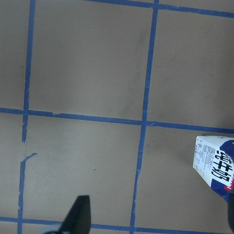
The side-to-side move that centers the gripper on the carton located at (232,170) is 0.128 m right.
Only counting the approach direction, the carton located at (232,170) is forward of the fingertip plane by 0.182 m.
